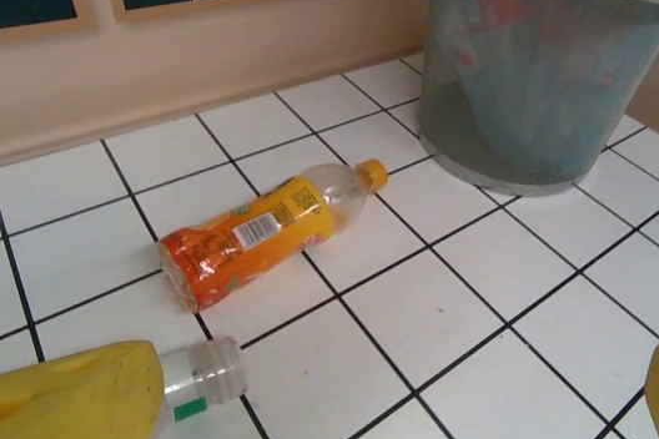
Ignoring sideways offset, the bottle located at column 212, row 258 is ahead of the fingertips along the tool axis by 22.3 cm.
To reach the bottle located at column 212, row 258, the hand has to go left.
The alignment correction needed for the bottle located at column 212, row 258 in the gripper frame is 13.4 cm left and 13.0 cm down.
